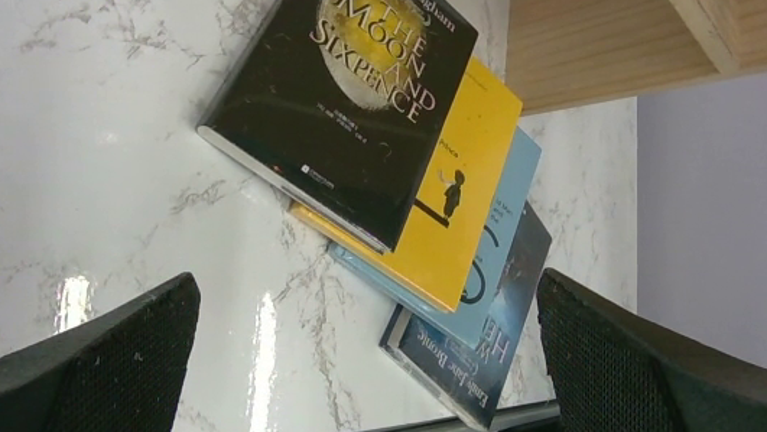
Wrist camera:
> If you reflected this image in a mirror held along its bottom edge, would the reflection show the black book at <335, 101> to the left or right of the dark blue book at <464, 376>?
left
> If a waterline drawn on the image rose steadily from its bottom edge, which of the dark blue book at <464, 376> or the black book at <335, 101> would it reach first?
the dark blue book
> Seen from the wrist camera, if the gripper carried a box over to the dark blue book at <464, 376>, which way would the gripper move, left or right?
right
